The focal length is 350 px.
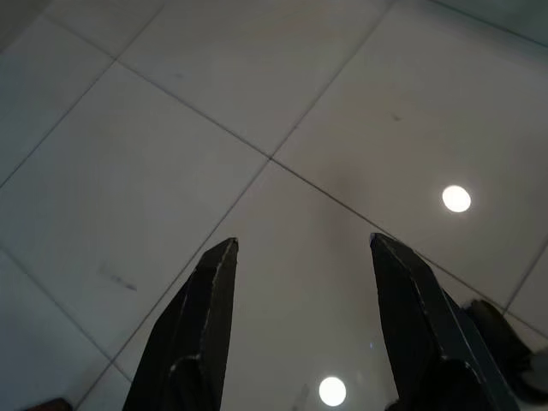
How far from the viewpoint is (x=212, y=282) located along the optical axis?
0.085 meters

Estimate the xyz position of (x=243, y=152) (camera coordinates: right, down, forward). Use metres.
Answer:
(-0.079, -0.127, 0.846)

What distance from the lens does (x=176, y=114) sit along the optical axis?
0.910m

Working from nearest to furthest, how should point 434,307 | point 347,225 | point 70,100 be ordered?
point 434,307
point 347,225
point 70,100

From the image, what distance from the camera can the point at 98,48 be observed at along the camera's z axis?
1034 mm

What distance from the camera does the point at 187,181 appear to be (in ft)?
2.816

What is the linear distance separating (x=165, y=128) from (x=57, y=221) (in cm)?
36.9

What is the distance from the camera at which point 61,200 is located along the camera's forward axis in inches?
36.60

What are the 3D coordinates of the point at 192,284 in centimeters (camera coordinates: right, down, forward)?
(-2.0, 1.9, 8.6)

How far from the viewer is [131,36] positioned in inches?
39.62

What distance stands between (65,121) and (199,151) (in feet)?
1.439

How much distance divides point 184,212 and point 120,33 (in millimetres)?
594

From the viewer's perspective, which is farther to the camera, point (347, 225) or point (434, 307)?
point (347, 225)

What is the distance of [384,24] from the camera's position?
0.851 m

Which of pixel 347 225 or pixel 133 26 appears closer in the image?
pixel 347 225

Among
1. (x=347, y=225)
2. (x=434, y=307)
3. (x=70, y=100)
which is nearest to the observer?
(x=434, y=307)

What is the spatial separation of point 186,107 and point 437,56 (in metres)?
0.626

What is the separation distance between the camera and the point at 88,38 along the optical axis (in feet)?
3.459

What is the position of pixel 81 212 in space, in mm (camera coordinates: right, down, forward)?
(-498, 17, 903)

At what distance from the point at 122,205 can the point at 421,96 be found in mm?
767

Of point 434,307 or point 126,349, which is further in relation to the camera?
point 126,349

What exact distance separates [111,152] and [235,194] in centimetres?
36.7

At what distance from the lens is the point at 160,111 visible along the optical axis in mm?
924
